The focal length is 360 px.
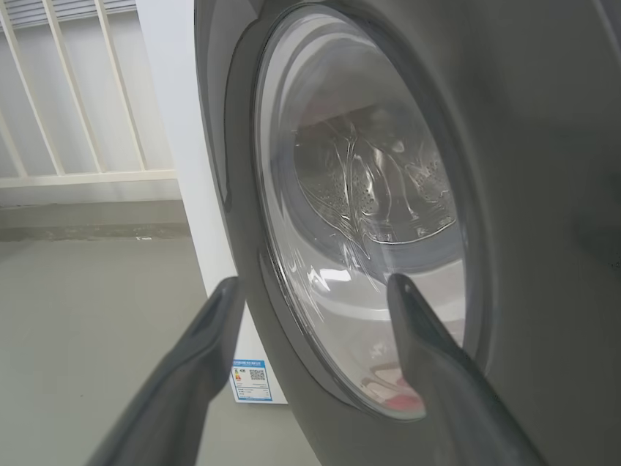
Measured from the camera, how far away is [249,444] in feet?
2.06

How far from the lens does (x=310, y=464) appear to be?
57.5 cm

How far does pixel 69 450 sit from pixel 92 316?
416mm

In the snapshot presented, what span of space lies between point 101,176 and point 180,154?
107.0cm

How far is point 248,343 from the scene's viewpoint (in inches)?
23.17

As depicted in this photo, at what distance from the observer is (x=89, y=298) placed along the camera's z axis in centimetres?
107.6

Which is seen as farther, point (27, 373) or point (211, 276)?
point (27, 373)

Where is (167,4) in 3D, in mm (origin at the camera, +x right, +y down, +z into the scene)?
(-157, -253, 386)

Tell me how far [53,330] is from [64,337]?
63mm

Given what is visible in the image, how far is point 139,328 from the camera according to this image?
0.93m

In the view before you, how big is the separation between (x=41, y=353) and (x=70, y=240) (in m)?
0.65

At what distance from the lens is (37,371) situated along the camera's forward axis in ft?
2.75

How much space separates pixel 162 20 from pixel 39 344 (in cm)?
91.7

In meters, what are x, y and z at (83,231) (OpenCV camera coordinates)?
(-0.864, -0.003, 1.367)

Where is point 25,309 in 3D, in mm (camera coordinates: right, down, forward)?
(-852, 230, 1065)

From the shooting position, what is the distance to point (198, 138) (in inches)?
17.39

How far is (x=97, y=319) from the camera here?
3.240ft

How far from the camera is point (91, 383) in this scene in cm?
79.1

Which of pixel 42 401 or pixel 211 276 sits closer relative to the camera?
pixel 211 276

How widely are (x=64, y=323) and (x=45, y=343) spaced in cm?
7.1
